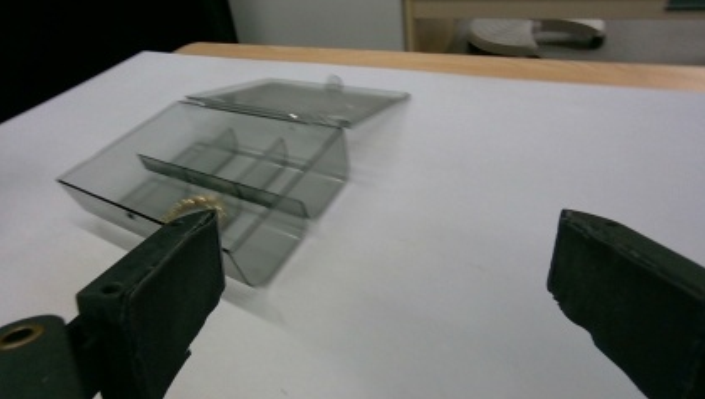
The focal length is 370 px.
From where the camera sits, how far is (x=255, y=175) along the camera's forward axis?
0.303m

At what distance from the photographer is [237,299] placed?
0.221 meters

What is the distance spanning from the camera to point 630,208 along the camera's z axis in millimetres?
228

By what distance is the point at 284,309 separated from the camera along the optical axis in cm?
21.1

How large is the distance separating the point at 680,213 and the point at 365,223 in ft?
0.632

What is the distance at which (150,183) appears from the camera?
1.057 ft

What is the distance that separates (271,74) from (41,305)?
339 mm

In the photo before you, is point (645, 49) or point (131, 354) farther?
point (645, 49)

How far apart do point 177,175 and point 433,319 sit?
23.5cm

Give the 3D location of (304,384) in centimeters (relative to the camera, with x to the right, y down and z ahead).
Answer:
(-2.3, 9.1, 17.8)

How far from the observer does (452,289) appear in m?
0.205

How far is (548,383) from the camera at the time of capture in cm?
16.3

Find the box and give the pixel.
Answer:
[220,176]

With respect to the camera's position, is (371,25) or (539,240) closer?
(539,240)

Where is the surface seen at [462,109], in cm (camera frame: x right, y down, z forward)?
(10.2, -8.4, 34.0)

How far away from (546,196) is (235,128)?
0.833 feet

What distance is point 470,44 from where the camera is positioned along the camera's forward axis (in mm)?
1878

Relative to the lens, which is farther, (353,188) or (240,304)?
(353,188)
